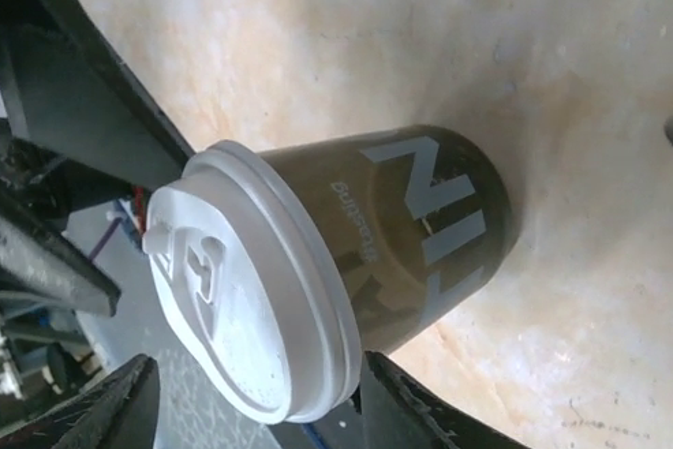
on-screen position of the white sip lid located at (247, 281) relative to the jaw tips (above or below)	above
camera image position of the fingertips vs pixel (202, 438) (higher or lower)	higher
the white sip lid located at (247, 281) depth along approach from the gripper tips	0.017 m
